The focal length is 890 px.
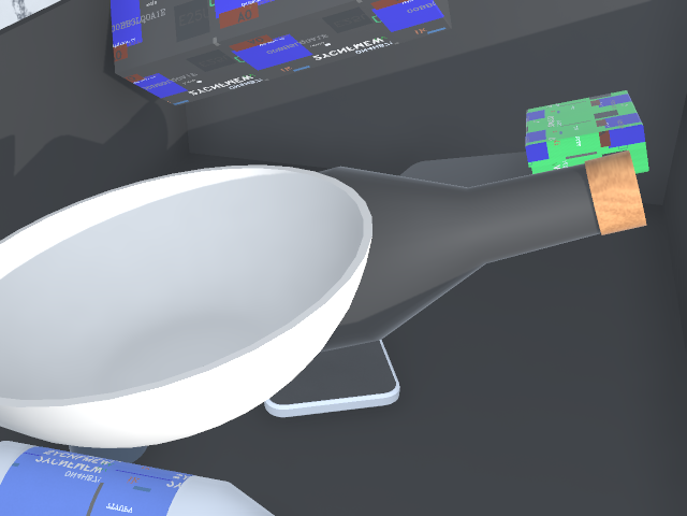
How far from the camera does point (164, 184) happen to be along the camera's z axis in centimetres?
36.0

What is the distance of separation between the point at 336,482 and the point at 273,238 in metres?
0.140

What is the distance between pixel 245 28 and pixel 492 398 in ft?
0.877

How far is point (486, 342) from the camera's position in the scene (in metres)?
0.524

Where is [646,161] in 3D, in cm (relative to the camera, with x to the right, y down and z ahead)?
(17.6, -5.6, 51.3)

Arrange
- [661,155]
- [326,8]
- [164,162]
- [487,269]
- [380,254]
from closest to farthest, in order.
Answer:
[380,254] < [326,8] < [487,269] < [661,155] < [164,162]

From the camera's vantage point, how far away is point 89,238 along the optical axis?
13.90 inches

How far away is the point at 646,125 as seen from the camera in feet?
2.151

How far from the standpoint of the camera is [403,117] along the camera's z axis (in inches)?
27.46

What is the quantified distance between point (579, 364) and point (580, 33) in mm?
258

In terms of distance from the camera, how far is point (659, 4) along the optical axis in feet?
2.010

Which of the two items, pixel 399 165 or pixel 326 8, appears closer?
pixel 326 8

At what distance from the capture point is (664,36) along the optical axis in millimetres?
622

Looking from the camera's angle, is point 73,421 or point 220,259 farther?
point 220,259

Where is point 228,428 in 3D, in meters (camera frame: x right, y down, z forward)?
(-0.059, 0.088, 0.456)

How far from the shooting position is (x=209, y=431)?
45.4cm

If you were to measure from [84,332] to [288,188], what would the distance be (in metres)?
0.095
